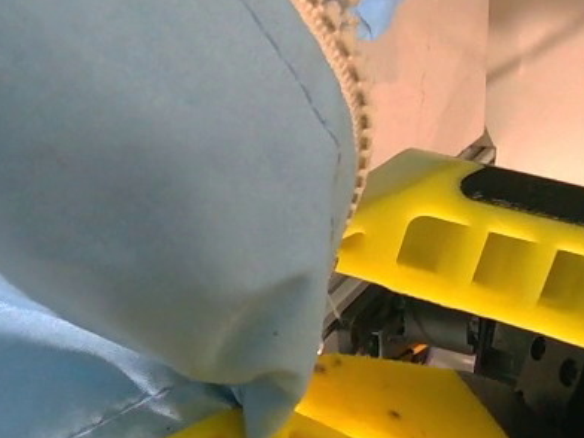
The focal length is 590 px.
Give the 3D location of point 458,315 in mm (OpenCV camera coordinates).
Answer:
(122, 71, 442)

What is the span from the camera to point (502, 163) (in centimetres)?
72.6

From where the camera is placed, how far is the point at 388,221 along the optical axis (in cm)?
10.4

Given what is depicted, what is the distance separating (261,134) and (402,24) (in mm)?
379

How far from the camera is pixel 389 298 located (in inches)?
18.12

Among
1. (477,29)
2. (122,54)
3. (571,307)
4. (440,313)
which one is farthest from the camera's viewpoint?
(477,29)

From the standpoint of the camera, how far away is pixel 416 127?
47.5cm

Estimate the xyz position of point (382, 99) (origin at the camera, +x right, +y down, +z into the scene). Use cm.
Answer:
(6.1, -8.3, 41.0)

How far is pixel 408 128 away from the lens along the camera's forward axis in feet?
1.517

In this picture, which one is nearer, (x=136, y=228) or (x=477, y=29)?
(x=136, y=228)

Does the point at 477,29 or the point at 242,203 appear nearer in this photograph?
the point at 242,203

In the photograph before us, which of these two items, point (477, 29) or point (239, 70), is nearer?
point (239, 70)

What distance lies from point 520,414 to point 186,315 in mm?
96

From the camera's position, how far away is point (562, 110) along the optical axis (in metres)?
0.669

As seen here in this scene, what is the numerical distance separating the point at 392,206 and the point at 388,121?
333 mm

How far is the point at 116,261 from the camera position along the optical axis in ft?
0.266

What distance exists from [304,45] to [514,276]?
0.051 metres

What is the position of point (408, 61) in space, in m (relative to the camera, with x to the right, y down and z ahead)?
(0.086, -0.117, 0.444)

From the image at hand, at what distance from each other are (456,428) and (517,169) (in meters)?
0.650

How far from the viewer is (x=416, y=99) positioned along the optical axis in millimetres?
467

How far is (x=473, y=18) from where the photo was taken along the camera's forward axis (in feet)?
1.868

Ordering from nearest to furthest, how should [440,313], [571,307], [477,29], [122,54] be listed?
[122,54] < [571,307] < [440,313] < [477,29]
